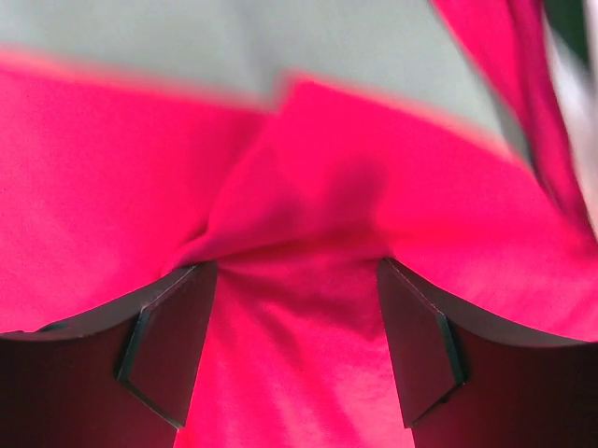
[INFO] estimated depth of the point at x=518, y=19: 4.6in
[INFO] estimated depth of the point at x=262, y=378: 6.2in
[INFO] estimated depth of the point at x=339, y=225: 5.5in
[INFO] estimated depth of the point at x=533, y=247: 5.7in
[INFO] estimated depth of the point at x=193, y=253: 5.5in
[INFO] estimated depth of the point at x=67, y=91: 5.1in
